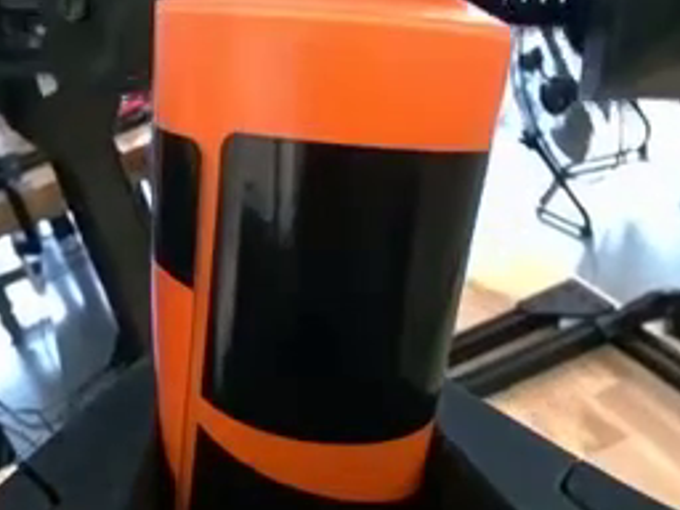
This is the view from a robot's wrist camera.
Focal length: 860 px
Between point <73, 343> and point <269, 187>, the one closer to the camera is point <269, 187>.
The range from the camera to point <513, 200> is 114.2 in.
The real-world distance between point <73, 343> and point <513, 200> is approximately 58.0 in.
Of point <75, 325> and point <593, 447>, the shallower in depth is point <593, 447>.
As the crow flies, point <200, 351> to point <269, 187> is 0.7 in.
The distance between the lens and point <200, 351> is 3.0 in.
